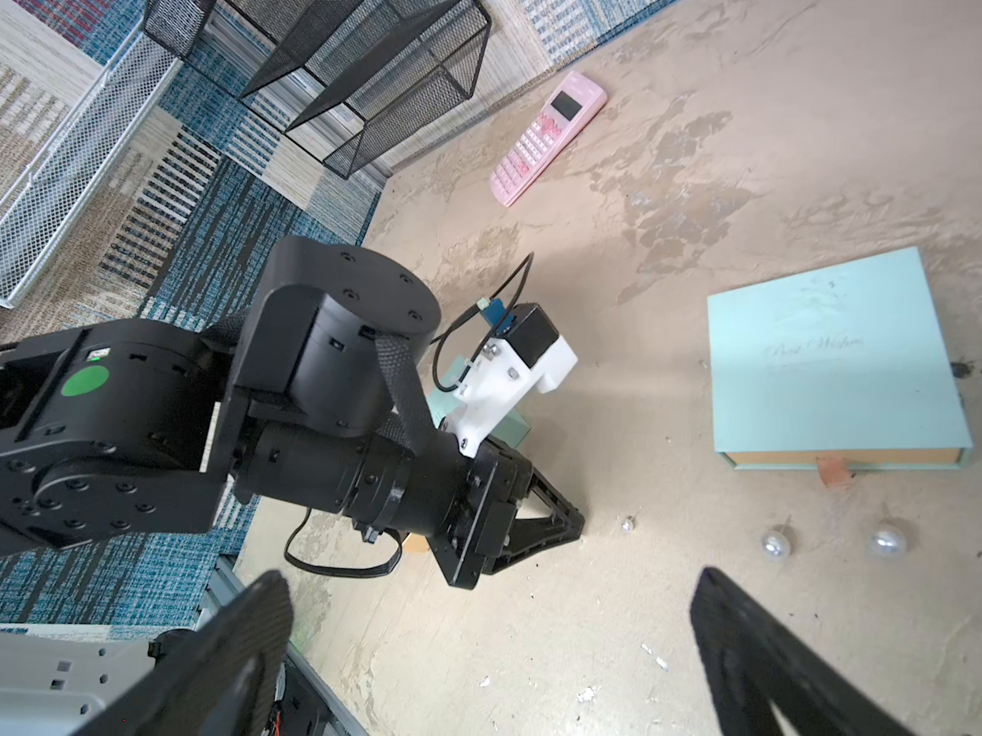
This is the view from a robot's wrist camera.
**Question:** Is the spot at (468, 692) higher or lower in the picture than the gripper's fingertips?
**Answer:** lower

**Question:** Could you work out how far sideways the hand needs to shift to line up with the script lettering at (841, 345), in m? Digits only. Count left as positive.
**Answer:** -0.174

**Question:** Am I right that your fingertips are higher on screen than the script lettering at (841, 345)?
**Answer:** no

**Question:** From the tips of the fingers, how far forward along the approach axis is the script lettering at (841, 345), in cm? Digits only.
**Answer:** 12.6

